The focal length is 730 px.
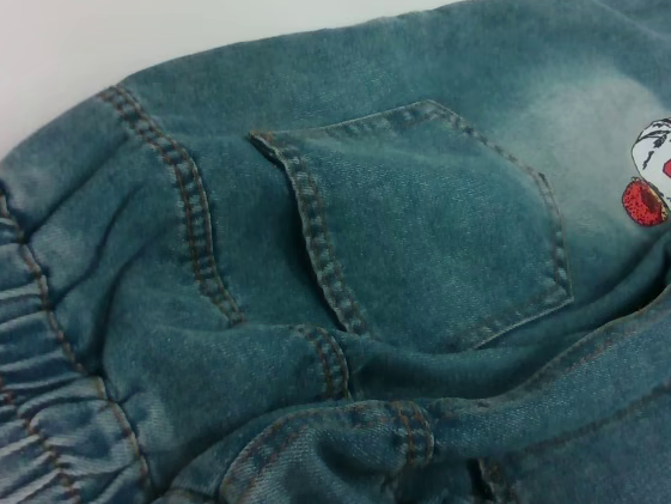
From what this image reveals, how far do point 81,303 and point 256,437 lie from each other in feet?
0.220

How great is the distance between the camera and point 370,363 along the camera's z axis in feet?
0.797

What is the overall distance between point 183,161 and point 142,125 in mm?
19

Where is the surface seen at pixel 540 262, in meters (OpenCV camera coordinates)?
(0.086, 0.005, 0.311)

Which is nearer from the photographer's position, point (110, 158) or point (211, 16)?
point (110, 158)

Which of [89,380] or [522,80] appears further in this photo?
[522,80]

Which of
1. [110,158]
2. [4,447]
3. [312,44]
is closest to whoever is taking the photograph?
[4,447]

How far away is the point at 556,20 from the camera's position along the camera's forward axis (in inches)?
15.52

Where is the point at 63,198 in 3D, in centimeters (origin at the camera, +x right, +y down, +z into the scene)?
(-8.5, -1.7, 22.7)

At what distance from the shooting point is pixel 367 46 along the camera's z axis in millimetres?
331

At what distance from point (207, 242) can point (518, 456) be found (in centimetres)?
13.4

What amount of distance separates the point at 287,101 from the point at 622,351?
0.156 metres

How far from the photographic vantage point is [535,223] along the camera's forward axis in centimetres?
31.6

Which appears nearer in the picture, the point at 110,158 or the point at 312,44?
the point at 110,158

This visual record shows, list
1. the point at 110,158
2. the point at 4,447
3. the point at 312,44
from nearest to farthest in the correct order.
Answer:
the point at 4,447
the point at 110,158
the point at 312,44

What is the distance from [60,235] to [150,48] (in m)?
0.106

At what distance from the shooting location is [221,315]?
240mm

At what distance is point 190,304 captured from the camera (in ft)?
0.776

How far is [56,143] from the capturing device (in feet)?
0.764

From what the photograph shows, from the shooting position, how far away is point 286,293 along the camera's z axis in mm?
260

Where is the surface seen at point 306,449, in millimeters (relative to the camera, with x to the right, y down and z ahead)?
(-9, 59, 217)

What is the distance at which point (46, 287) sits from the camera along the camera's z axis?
8.58 inches

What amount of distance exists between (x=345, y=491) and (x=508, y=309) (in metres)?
0.112
